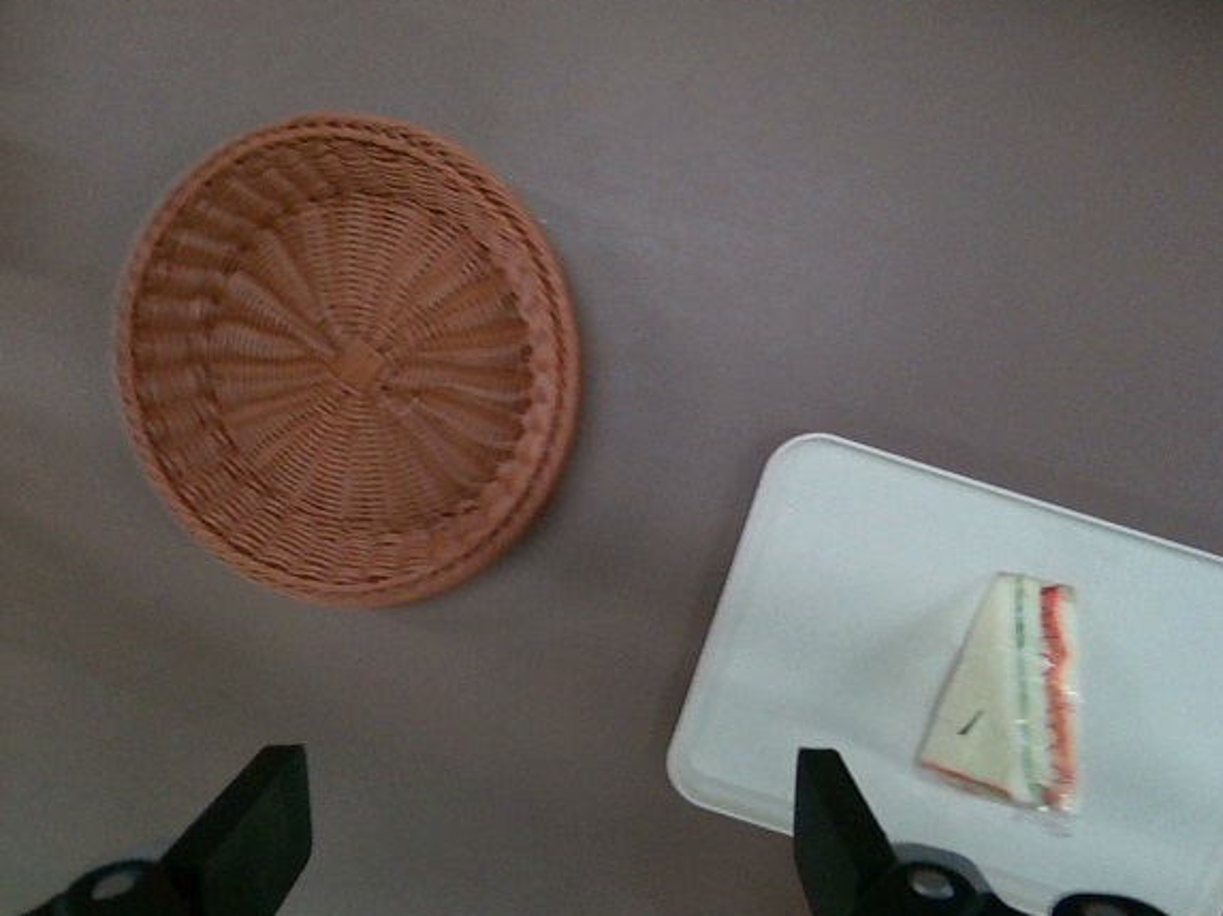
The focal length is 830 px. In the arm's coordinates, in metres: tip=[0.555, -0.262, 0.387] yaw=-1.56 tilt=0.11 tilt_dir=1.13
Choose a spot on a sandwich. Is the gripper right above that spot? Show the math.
Sandwich: at (1008, 695)
Where the gripper would land: (657, 502)
Error right in the picture ≈ 0.210 m
Error up in the picture ≈ -0.107 m
Picture right, in the arm's axes = (cos(yaw), sin(yaw)) = (cos(-1.56), sin(-1.56)) = (0.011, -1.000)
Picture up, in the arm's axes = (-sin(yaw), cos(yaw)) = (1.000, 0.011)
Move = error right × picture right + error up × picture up = 0.210 × (0.011, -1.000) + (-0.107) × (1.000, 0.011) = (-0.105, -0.211) m
Target = tip + move = (0.555, -0.262) + (-0.105, -0.211) = (0.450, -0.473) m
Distance to move = √((-0.105)² + (-0.211)²) = 0.236 m
Lined up (within 0.02 m)? 0.236 ≥ 0.02, so no
